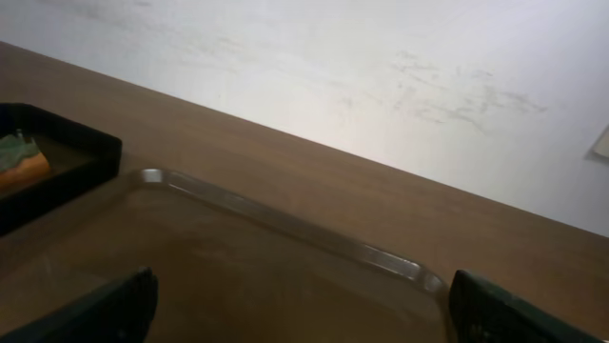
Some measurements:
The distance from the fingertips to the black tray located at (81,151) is 44.4 centimeters.
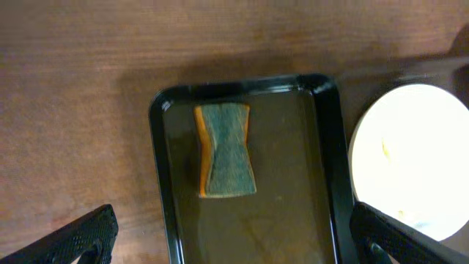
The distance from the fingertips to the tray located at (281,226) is 19.5 centimeters.
